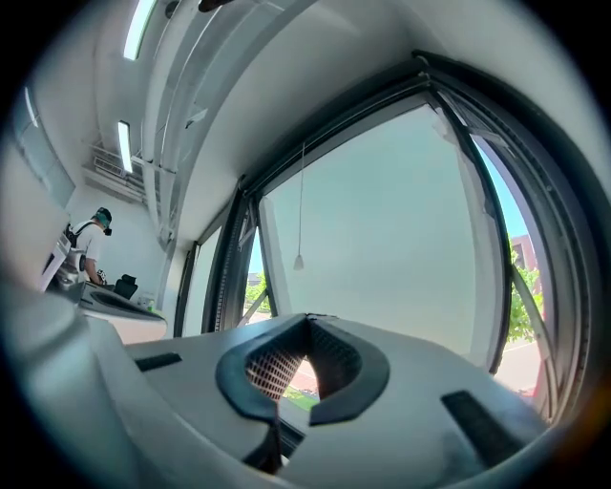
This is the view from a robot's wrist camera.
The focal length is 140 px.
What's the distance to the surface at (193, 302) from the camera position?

1416 millimetres

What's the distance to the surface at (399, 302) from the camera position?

334 millimetres

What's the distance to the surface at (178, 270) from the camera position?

2227 millimetres

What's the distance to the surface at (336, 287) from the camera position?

461 millimetres

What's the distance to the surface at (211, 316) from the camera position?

453 millimetres

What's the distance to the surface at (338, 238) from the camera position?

457 millimetres

